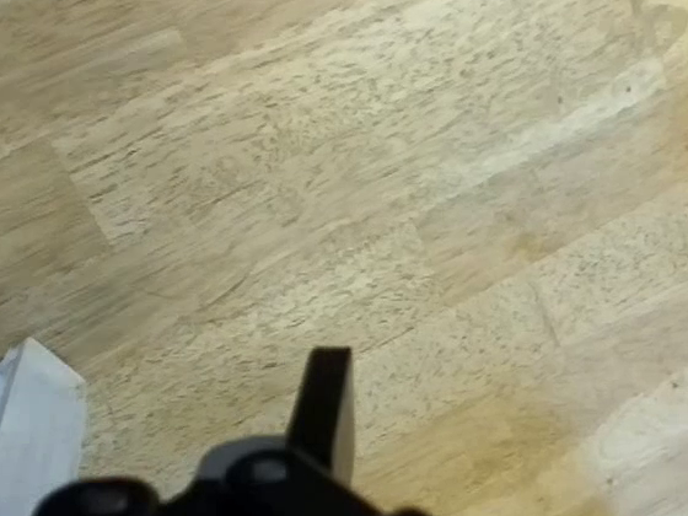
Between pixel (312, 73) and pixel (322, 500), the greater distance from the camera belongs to pixel (312, 73).
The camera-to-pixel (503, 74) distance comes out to 52 centimetres.
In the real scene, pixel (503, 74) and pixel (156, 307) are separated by 24 centimetres, point to point.
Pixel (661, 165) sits 56 centimetres from the camera.
